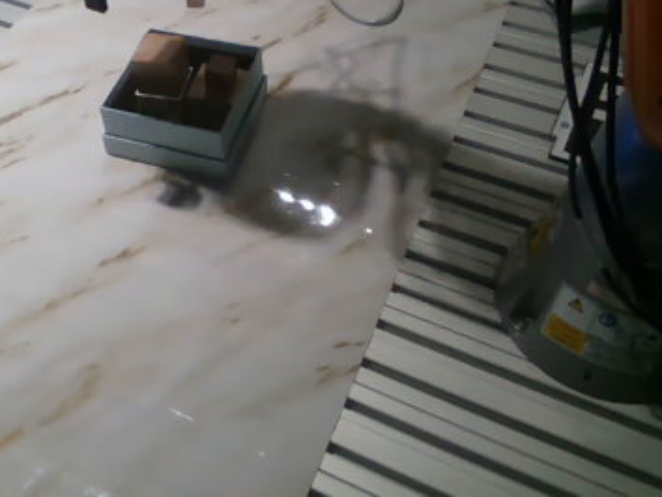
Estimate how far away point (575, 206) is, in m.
0.702
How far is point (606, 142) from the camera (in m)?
0.693
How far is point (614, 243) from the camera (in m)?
0.678
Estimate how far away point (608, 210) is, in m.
0.680
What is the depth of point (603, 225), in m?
0.682
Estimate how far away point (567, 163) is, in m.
0.720
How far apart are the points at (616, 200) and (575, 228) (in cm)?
4.2
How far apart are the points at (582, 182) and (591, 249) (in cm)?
5.5
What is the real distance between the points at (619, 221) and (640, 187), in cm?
3.0
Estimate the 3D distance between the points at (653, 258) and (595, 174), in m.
0.078
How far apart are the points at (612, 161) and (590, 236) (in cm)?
6.2
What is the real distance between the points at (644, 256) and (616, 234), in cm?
2.6
